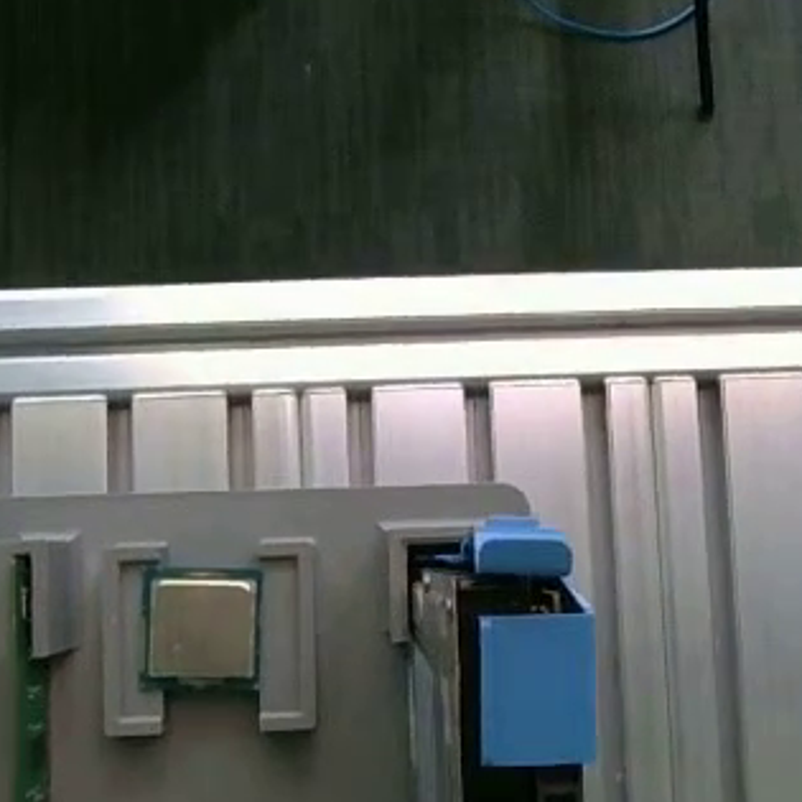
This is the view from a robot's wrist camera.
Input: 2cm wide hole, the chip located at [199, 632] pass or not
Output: No
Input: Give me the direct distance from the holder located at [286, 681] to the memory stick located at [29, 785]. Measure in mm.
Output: Around 80mm
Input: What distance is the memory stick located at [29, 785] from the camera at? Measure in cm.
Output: Around 29.5cm
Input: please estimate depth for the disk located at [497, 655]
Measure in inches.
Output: Around 6.8in
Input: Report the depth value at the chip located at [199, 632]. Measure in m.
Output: Around 0.306m
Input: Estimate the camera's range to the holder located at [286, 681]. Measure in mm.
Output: Around 311mm
